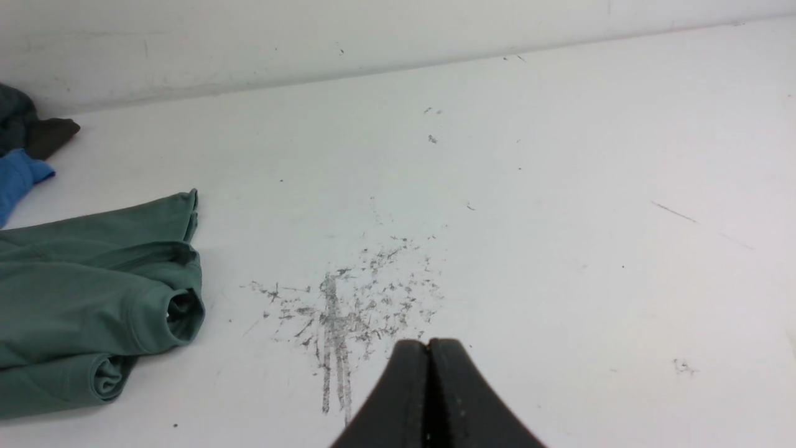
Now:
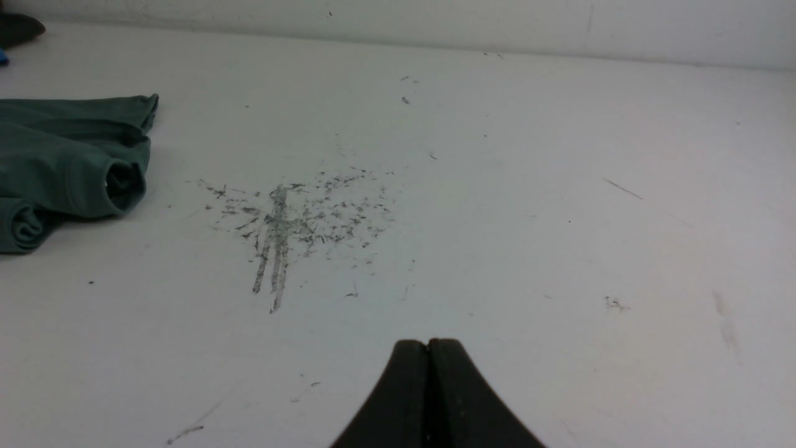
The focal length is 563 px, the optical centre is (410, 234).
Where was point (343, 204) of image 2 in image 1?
[391, 286]
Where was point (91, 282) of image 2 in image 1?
[175, 425]
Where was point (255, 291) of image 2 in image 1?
[325, 411]
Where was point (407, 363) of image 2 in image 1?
on the gripper
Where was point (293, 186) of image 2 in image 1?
[340, 273]
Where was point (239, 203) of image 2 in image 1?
[293, 304]
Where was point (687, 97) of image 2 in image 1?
[729, 70]
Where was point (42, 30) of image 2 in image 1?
[77, 128]
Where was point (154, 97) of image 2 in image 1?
[193, 192]
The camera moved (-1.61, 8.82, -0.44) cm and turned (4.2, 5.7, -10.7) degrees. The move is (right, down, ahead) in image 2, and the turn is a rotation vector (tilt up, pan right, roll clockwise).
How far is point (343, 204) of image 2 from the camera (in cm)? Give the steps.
Same point in image 1: (391, 286)
Lens distortion: small
Without the rotation = (391, 286) rotated by (-4.2, -5.7, 10.7) degrees = (321, 319)
Disparity in y = 319 - 204 = 115 px
Pixels from centre = 319 - 234 = 85 px
Depth = (focal length × move down - pixels from centre × move ahead) / disparity = (563 × 8.82 - 85 × (-0.44)) / 115 = (4965.66 - (-37.4)) / 115 = 5003.06 / 115 = 43.5 cm
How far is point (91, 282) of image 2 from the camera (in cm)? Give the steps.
Same point in image 1: (175, 425)
Lens distortion: small
Without the rotation = (175, 425) rotated by (-4.2, -5.7, 10.7) degrees = (60, 427)
Disparity in y = 427 - 282 = 145 px
Pixels from centre = 427 - 234 = 193 px
Depth = (focal length × move down - pixels from centre × move ahead) / disparity = (563 × 8.82 - 193 × (-0.44)) / 145 = (4965.66 - (-84.92)) / 145 = 5050.58 / 145 = 34.8 cm
